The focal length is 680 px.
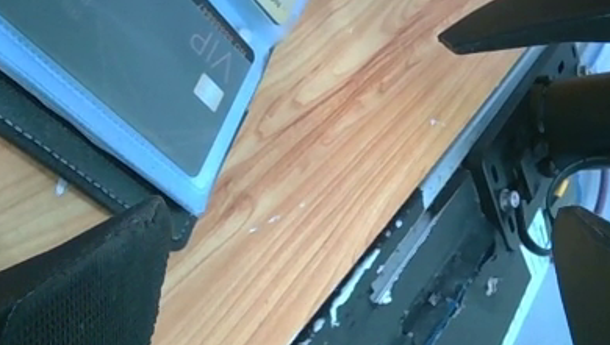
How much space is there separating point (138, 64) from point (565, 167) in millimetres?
308

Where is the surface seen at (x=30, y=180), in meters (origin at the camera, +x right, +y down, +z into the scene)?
(-0.072, 0.002, 0.185)

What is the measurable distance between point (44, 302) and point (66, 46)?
0.104 metres

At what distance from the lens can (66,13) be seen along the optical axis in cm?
18.3

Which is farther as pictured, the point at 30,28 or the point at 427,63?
the point at 427,63

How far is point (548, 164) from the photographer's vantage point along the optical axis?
42.2 cm

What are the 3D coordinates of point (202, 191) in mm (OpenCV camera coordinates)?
(-31, 6, 216)

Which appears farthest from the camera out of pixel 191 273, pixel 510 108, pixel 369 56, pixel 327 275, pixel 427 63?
pixel 510 108

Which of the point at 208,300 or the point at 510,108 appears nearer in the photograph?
the point at 208,300

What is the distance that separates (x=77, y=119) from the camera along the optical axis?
18.3 cm

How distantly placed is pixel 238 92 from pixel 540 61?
0.982 feet

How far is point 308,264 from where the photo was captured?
26.8 centimetres

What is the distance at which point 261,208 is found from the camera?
0.251 meters

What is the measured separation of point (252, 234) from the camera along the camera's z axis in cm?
24.6

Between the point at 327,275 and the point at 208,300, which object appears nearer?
the point at 208,300

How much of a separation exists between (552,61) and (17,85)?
386mm

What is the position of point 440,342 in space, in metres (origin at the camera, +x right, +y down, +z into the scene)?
(0.068, 0.084, 0.336)

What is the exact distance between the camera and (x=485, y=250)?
1.239 ft

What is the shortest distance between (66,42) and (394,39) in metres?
0.179

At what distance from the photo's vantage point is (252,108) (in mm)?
249

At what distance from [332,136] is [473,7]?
0.533ft

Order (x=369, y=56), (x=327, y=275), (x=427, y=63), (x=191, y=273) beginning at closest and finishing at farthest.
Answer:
(x=191, y=273), (x=327, y=275), (x=369, y=56), (x=427, y=63)

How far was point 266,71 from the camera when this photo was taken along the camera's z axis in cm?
24.7
